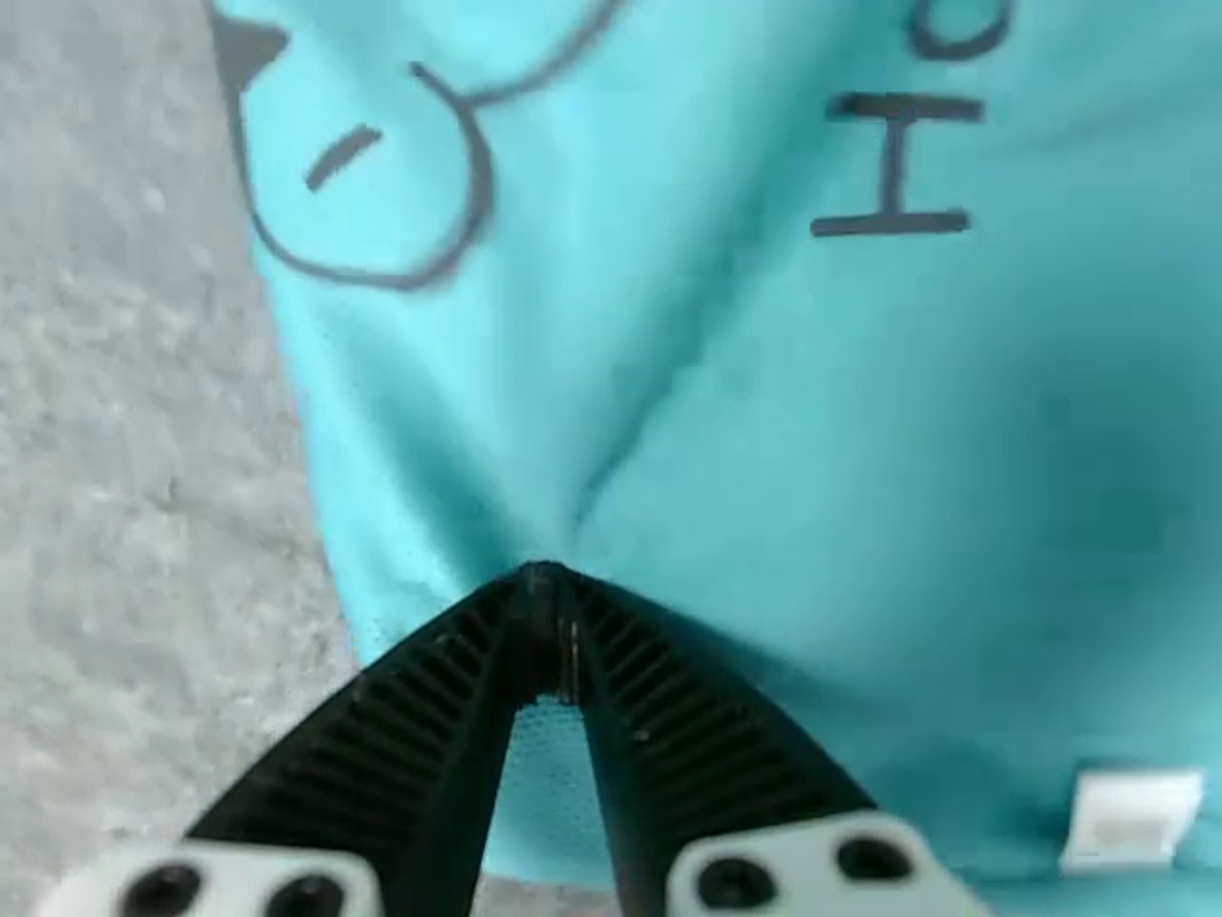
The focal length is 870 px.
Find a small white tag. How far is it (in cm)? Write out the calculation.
Location: (1135, 814)
Opposite edges: (1072, 821), (1192, 821)
Size in pixels = 1192 - 1072 = 120 px
Physical size ~ 1.7 cm
Distance = focal length * physical size / size in pixels = 870 * 1.7 / 120 = 12.3 cm
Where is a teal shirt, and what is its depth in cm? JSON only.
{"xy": [766, 384], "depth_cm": 11.6}
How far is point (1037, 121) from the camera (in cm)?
10.4
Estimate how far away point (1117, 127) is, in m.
0.10
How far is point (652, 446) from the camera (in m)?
0.12
